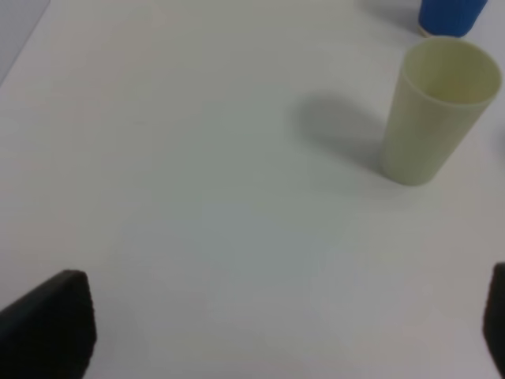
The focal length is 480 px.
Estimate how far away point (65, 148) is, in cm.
42.4
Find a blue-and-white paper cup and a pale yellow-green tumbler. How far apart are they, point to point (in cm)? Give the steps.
Blue-and-white paper cup: pixel (450, 15), depth ≈ 48.9 cm
Pale yellow-green tumbler: pixel (438, 110), depth ≈ 32.6 cm
Gap across the image ≈ 14.4 cm
Depth gap = 48.9 − 32.6 = 16.3 cm
Distance = √(gap across the image² + depth gap²) = √(14.4² + 16.3²) = 21.7 cm
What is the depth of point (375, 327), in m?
0.336
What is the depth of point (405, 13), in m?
0.577
